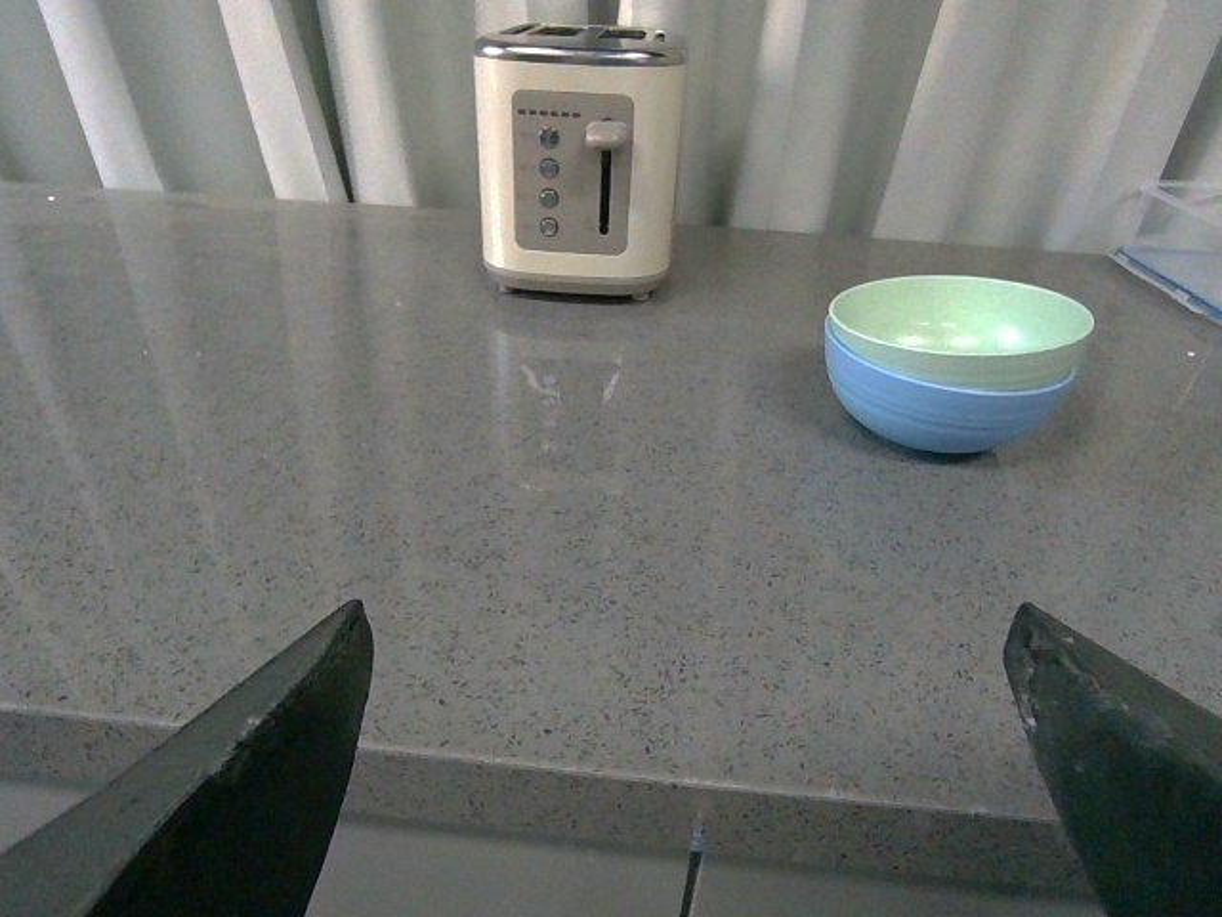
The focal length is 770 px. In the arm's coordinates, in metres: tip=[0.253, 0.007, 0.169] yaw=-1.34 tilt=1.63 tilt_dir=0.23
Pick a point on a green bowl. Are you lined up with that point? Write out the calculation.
Green bowl: at (965, 333)
Spot straight below the gripper: below the image
Gap right in the image ≈ 0.211 m
Gap up in the image ≈ 0.370 m
Image right, in the arm's axes = (cos(yaw), sin(yaw)) = (cos(-1.34), sin(-1.34)) = (0.229, -0.973)
Image up, in the arm's axes = (-sin(yaw), cos(yaw)) = (0.973, 0.229)
Move = gap right · image right + gap up · image up = 0.211 · (0.229, -0.973) + 0.370 · (0.973, 0.229) = (0.408, -0.121) m
New position = tip + move = (0.253, 0.007) + (0.408, -0.121) = (0.661, -0.114) m
Length of the move = √(0.408² + (-0.121)²) = 0.426 m
Lined up (within 0.02 m)? 0.426 ≥ 0.02, so no
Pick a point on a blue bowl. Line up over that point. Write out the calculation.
Blue bowl: at (909, 411)
Spot straight below the gripper: below the image
Gap right in the image ≈ 0.150 m
Gap up in the image ≈ 0.283 m
Image right, in the arm's axes = (cos(yaw), sin(yaw)) = (cos(-1.34), sin(-1.34)) = (0.229, -0.973)
Image up, in the arm's axes = (-sin(yaw), cos(yaw)) = (0.973, 0.229)
Move = gap right · image right + gap up · image up = 0.150 · (0.229, -0.973) + 0.283 · (0.973, 0.229) = (0.310, -0.081) m
New position = tip + move = (0.253, 0.007) + (0.310, -0.081) = (0.563, -0.074) m
Length of the move = √(0.310² + (-0.081)²) = 0.320 m
Lined up before moving (within 0.02 m)? 0.320 ≥ 0.02, so no
